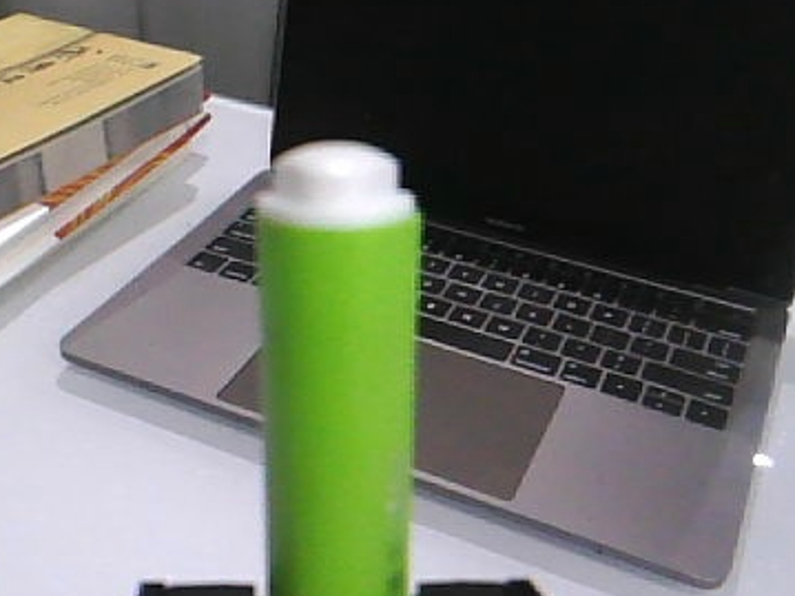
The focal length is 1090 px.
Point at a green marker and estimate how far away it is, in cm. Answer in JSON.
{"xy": [337, 224], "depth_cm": 8.8}
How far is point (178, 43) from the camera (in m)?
1.020
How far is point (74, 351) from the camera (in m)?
0.497
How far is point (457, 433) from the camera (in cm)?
46.6
